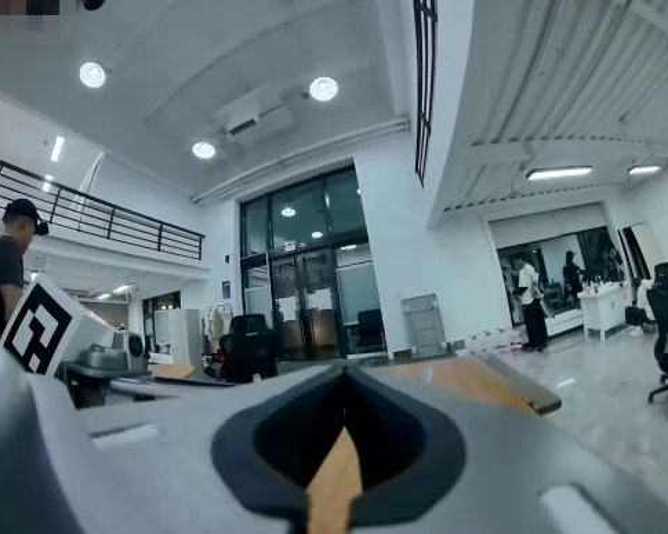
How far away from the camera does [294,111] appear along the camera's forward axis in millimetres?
4418

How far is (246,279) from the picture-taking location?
18.366 feet

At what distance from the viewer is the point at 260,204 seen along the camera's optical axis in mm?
5844

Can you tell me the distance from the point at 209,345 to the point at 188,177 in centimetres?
493.5

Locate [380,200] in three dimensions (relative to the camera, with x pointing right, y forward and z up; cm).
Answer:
(99.5, 431.5, 144.2)

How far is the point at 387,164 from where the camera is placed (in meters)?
4.378

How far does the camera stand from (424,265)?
3.827 meters

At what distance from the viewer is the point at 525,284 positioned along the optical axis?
2753 mm

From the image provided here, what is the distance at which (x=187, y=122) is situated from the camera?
4077 mm

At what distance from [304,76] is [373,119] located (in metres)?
1.883

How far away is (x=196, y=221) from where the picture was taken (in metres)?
5.719

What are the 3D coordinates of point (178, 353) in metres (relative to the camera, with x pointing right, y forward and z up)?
(-4.511, 5.052, -2.506)

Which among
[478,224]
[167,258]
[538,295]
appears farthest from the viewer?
[167,258]

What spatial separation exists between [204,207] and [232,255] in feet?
7.515

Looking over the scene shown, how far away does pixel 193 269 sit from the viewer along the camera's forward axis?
530.4cm

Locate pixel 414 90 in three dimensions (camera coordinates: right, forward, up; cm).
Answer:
(141.6, 291.0, 320.5)

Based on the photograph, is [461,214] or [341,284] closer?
[461,214]

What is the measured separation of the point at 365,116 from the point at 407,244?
11.166 ft

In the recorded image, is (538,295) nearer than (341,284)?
Yes

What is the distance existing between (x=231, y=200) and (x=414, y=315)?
228.82 inches

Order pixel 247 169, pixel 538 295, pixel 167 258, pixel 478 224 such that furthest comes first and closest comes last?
pixel 247 169
pixel 167 258
pixel 478 224
pixel 538 295

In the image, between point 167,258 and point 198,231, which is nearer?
point 167,258

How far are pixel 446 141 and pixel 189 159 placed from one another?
6867 millimetres
